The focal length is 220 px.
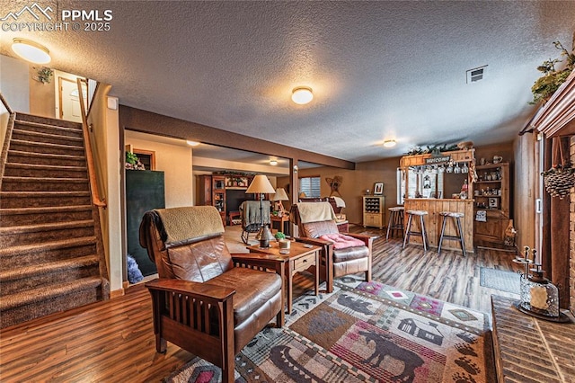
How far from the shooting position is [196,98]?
8.79ft

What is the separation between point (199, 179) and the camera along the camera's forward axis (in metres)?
8.27

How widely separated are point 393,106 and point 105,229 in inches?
157

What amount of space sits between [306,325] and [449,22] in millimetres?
2556

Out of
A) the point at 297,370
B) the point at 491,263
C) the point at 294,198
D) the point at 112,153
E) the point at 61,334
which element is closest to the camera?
the point at 297,370

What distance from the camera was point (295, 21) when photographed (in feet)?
4.80

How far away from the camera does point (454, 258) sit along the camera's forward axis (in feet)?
13.2

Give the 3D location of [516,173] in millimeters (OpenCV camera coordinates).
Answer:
(4663, -357, 4508)

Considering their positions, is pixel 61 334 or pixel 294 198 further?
pixel 294 198

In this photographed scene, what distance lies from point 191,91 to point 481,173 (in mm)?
6520

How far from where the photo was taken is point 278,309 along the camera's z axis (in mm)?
1878

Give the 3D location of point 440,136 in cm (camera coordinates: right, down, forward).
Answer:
(308, -111, 445)

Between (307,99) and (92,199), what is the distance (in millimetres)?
3243

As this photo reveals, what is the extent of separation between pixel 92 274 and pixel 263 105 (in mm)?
2885

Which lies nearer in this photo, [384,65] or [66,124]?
[384,65]

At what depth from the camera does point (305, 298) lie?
2529mm

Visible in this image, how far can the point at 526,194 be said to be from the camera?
3512mm

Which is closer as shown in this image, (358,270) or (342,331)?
(342,331)

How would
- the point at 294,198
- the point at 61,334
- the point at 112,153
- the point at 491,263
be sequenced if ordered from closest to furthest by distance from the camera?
the point at 61,334
the point at 112,153
the point at 491,263
the point at 294,198

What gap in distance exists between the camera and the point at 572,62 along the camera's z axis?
1394mm

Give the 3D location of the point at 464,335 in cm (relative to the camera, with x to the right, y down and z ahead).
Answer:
(148, 121, 185)

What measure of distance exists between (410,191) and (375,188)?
2242 mm

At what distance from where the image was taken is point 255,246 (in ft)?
8.20
